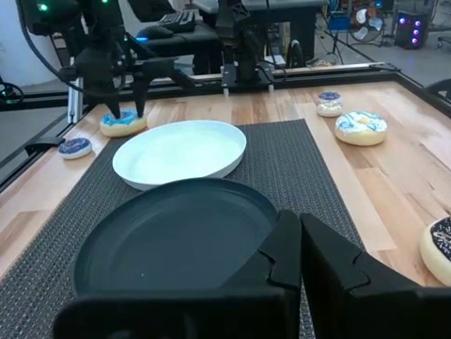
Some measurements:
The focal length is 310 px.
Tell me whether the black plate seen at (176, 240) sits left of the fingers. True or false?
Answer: true
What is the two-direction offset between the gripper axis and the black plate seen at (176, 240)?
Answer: Go 10.9 centimetres to the left and 12.3 centimetres down.
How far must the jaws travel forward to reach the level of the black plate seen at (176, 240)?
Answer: Something like 17.6 centimetres.
